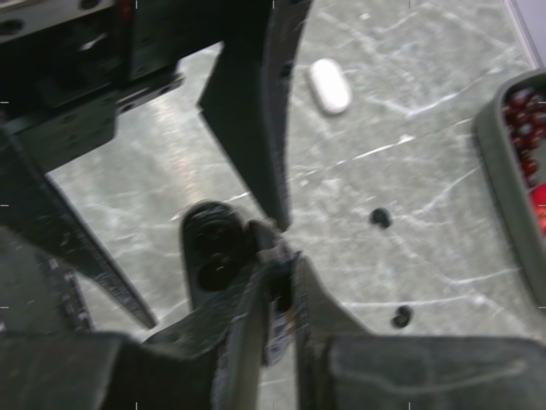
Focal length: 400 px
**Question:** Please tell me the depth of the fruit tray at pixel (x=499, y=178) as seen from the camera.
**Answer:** Approx. 522 mm.

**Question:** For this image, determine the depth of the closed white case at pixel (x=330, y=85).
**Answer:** Approx. 475 mm.

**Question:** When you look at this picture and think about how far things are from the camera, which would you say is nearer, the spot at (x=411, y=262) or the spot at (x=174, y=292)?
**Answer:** The spot at (x=174, y=292).

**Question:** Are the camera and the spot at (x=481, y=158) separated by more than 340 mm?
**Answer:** Yes.

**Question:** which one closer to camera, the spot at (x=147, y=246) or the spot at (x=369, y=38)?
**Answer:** The spot at (x=147, y=246).

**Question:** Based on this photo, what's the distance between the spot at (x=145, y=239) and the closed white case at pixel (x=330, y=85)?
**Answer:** Approx. 274 mm.

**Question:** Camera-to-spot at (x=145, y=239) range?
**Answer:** Approx. 398 mm.

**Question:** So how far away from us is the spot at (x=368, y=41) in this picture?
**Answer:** Approx. 532 mm.

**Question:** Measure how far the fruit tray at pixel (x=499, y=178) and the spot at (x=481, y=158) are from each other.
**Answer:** Approx. 42 mm.

